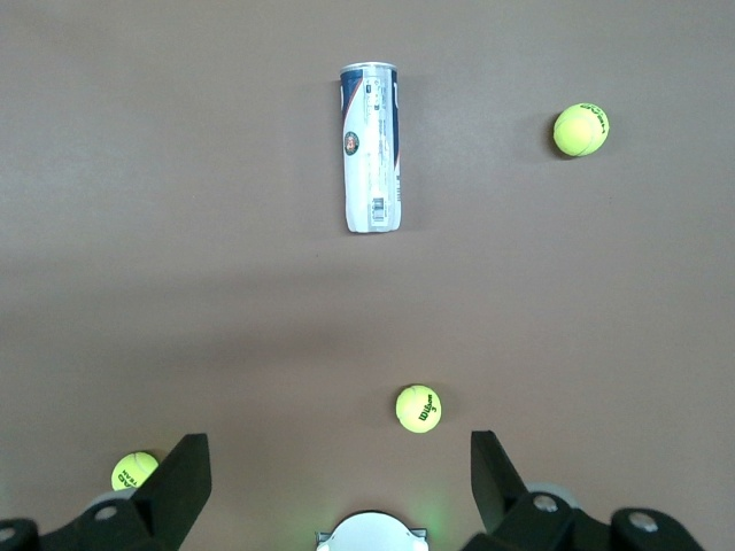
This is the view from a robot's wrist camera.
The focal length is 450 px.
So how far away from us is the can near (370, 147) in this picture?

56.3 centimetres

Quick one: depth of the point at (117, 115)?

62.1 centimetres

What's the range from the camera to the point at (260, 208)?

64.5 centimetres

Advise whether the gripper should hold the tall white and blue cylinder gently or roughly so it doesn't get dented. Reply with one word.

Gently

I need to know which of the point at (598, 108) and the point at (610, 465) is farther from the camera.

the point at (610, 465)

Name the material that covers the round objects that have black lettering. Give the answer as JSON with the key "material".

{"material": "felt"}

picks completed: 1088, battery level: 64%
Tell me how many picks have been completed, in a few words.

1088 picks

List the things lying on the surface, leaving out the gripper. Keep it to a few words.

three tennis balls and a can

